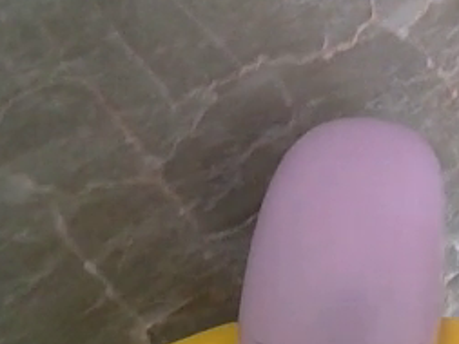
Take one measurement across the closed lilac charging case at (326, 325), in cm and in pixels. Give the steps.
Real size ≈ 1.9 cm
Endpoints: (240, 320), (436, 333)
Size in pixels = √((436 − 240)² + (333 − 320)²) = 196 px
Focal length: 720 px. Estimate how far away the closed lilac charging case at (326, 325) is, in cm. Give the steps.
Distance from the camera = focal length × real size / size in pixels = 720 × 1.9 / 196 = 7.0 cm
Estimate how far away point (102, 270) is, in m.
0.099
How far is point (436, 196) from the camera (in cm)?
7.9
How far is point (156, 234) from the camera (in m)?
0.101
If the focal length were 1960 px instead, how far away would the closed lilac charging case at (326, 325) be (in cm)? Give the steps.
Distance from the camera = focal length × real size / size in pixels = 1960 × 1.9 / 196 = 19.0 cm
